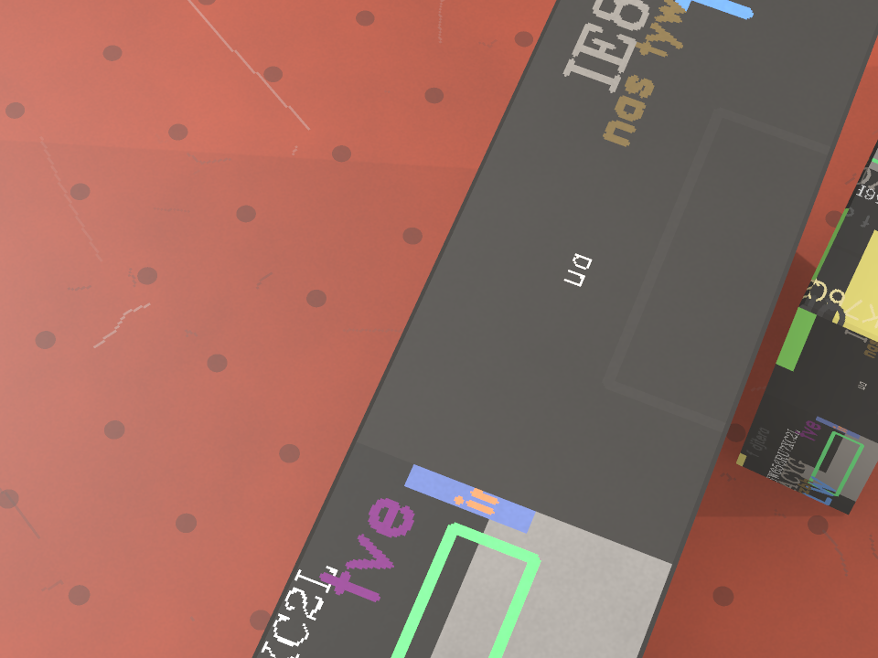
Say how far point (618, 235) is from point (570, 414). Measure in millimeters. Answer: It comes to 35 millimeters.
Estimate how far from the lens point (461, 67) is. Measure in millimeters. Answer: Approximately 585 millimeters.
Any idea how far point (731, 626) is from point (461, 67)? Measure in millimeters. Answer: They're about 163 millimeters apart.
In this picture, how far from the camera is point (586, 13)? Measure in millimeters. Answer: Roughly 402 millimeters.
